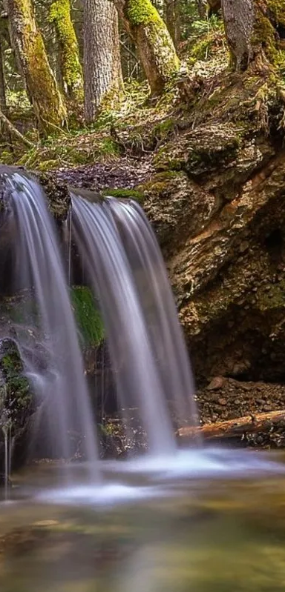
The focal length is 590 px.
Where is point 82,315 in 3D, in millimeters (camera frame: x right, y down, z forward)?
(-578, 187, 5688)

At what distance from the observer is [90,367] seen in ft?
18.8

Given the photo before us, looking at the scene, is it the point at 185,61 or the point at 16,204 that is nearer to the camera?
the point at 16,204

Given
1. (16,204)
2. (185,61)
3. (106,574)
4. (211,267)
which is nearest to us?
(106,574)

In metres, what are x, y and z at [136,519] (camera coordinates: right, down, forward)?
(-0.04, 1.44, 3.77)

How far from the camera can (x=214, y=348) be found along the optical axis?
7.55 metres

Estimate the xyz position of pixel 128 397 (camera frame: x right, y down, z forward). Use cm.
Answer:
(-15, 108, 626)

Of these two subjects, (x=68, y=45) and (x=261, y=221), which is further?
(x=68, y=45)

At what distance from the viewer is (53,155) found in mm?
9785

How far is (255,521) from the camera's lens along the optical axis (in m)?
3.59

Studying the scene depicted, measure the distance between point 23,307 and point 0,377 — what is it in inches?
47.1

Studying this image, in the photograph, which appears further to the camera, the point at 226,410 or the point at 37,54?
the point at 37,54

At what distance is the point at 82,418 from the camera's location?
5.49 metres

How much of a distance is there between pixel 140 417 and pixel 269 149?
3378 millimetres

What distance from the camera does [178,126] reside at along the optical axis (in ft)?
28.0

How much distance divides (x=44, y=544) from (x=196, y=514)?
1081 mm

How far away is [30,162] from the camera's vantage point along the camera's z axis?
1019 cm

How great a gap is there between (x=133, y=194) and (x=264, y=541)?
4.27 m

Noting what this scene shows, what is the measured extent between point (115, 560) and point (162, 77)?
31.9ft

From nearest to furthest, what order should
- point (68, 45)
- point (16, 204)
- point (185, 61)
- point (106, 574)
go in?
point (106, 574), point (16, 204), point (185, 61), point (68, 45)

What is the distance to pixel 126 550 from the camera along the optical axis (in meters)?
3.23

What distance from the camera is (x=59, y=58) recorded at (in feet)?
52.8

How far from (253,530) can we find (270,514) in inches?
14.5
